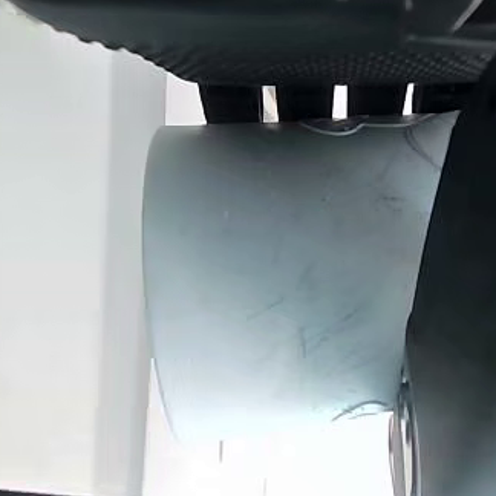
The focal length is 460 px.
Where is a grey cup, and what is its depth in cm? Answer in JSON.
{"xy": [273, 277], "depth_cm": 8.4}
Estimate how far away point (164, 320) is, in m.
0.085
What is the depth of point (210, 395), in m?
0.086
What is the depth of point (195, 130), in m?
0.102
